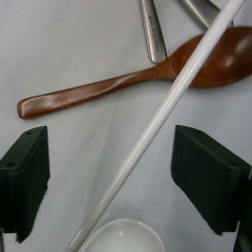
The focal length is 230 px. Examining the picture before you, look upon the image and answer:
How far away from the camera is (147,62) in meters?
0.178

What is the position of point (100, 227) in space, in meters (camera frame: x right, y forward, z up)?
(-0.018, 0.159, -0.071)

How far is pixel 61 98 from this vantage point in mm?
167

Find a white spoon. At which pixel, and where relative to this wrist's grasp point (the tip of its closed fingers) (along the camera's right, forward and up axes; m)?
(123, 237), offset (0.005, 0.038, -0.067)

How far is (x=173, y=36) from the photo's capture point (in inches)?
7.17

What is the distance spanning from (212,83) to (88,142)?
3.73 inches

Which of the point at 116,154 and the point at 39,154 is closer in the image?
the point at 39,154

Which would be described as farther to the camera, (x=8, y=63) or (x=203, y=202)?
(x=8, y=63)

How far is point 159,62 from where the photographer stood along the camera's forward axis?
0.177 metres

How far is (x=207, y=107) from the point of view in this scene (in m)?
0.174

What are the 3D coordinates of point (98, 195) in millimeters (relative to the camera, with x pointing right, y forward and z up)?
(-20, 162, -50)

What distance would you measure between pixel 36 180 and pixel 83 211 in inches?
3.63

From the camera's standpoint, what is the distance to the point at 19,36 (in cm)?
17.9

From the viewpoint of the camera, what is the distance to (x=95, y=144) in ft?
0.549

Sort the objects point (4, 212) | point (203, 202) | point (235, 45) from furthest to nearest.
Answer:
point (235, 45) → point (203, 202) → point (4, 212)

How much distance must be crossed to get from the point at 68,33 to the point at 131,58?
0.183ft

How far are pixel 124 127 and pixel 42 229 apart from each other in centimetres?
9.5

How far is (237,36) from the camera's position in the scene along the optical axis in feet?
0.531
